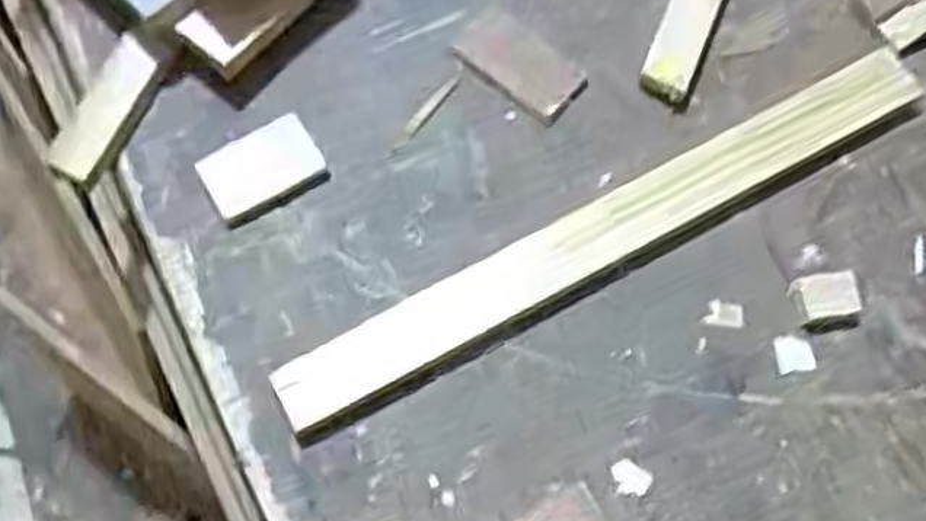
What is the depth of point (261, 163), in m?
0.655
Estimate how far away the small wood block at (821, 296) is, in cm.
63.3
